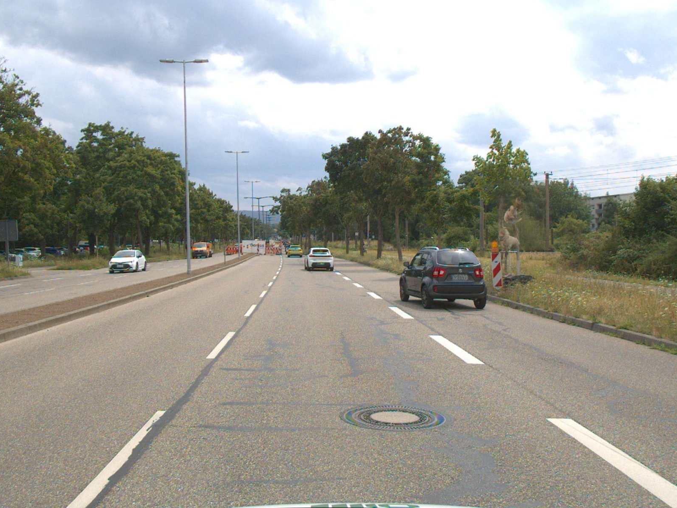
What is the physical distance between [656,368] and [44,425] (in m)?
7.80

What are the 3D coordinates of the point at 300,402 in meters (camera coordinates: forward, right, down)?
(6.99, -0.39, 1.45)

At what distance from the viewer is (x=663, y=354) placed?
34.9 feet

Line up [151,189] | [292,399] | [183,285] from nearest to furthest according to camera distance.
[292,399] < [183,285] < [151,189]

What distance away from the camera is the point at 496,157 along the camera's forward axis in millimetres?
24432

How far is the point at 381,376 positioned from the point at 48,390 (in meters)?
3.84

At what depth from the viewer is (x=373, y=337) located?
1211 cm

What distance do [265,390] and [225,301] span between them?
12.4 m

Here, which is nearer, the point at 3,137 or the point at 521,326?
the point at 521,326

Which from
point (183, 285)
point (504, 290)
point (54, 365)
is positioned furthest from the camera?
point (183, 285)

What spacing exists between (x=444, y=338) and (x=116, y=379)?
6.14 meters

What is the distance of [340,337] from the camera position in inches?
474

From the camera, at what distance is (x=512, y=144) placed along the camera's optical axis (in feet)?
80.8

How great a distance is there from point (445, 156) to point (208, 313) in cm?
2340

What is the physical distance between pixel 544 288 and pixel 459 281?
7.78 feet

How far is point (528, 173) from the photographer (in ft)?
82.0

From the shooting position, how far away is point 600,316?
46.8ft

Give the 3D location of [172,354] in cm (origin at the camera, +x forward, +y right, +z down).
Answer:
(997, -244, 141)

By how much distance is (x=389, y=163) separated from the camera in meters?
45.3

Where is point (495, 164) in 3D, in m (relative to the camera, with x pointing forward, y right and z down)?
(24.61, 5.64, -3.08)

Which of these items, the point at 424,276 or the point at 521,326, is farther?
the point at 424,276

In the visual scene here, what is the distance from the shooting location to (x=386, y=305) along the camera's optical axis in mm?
18871

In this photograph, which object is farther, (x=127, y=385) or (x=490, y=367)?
(x=490, y=367)
